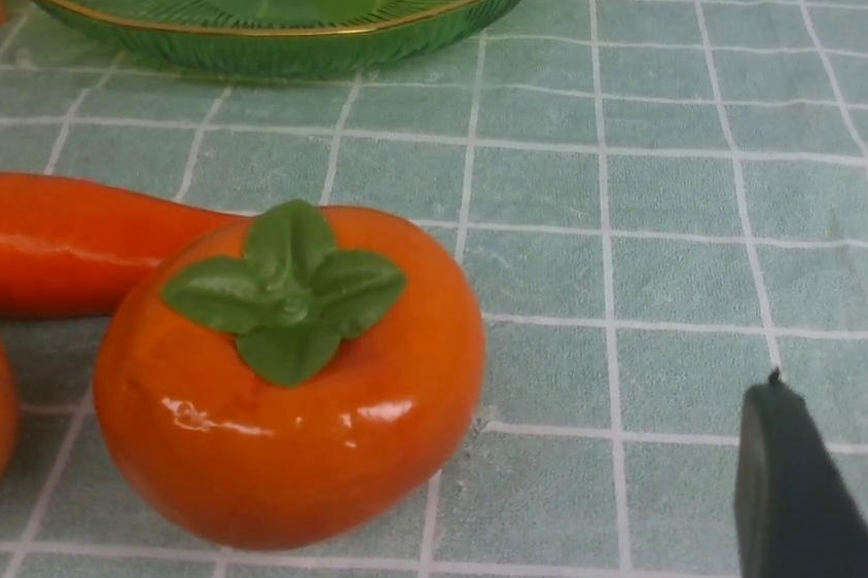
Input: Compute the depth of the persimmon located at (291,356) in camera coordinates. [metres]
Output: 0.196 m
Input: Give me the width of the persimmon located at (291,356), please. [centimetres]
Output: 8.8 cm
